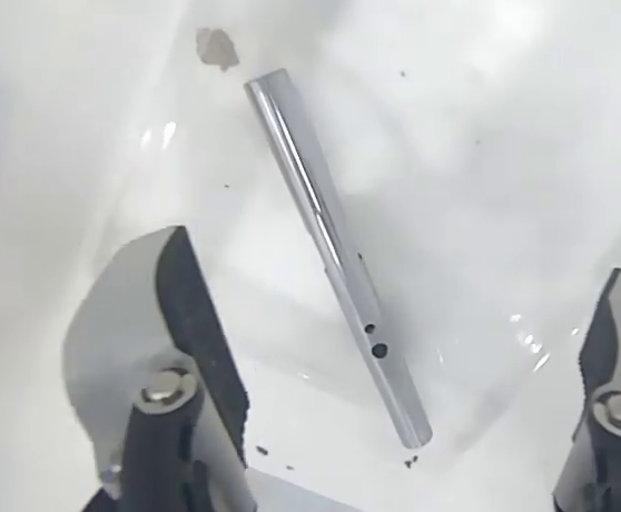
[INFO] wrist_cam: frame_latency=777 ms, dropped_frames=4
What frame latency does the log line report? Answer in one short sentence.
The log line reports a frame latency of 777 ms.
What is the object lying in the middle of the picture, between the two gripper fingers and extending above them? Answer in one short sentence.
It is a shiny silver metal rod or tube with small dark holes in it.
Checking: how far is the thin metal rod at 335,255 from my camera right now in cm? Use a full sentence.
Along the camera's viewing axis, the thin metal rod at 335,255 is 18.8cm out.
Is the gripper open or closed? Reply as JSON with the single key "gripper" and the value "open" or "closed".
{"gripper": "open"}
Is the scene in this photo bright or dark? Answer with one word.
Bright
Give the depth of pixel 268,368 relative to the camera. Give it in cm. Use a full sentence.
From where the picture was taken, pixel 268,368 is about 21.4cm away.
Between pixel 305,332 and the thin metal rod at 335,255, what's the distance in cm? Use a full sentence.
The segment joining pixel 305,332 and the thin metal rod at 335,255 has a length of 3.5cm.
